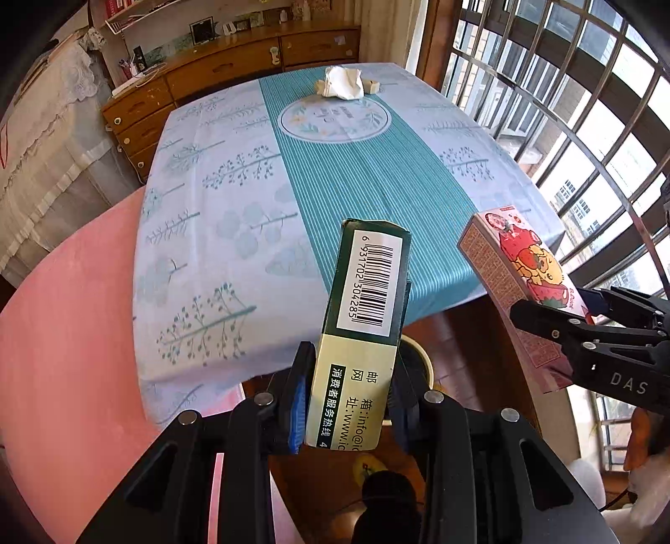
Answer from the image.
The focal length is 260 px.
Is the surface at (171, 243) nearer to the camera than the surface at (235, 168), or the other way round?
the surface at (171, 243)
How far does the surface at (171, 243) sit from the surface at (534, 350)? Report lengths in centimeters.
40.1cm
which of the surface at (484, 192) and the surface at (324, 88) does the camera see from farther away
the surface at (324, 88)
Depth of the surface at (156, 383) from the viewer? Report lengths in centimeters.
21.9cm
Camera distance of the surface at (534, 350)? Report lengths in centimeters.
13.7cm
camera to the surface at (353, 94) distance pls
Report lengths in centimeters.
40.2cm
